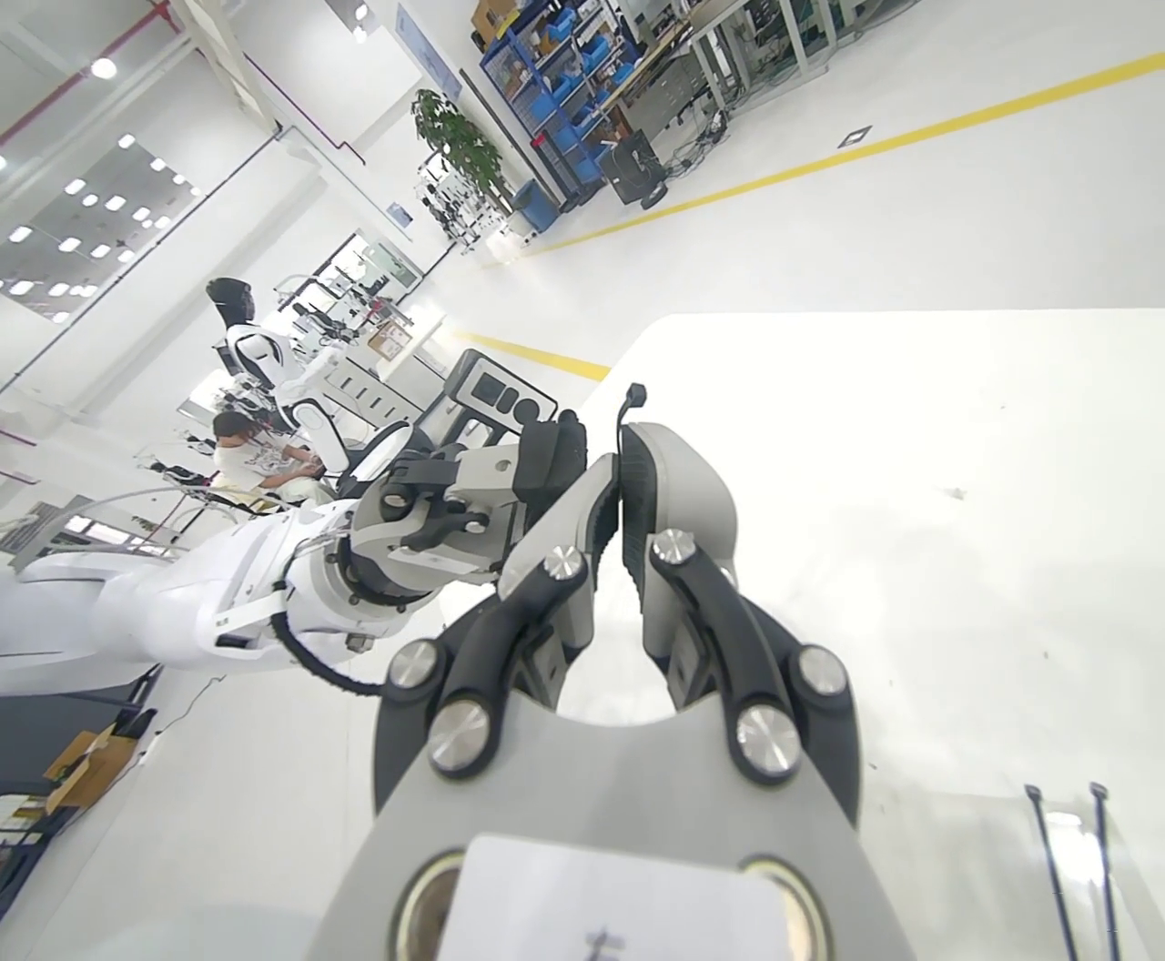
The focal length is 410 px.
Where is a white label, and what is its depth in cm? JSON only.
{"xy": [528, 899], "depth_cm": 4.3}
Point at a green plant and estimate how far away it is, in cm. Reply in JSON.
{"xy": [442, 125], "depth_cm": 432.8}
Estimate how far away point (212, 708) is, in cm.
258.5
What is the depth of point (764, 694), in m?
0.06
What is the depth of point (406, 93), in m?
4.93
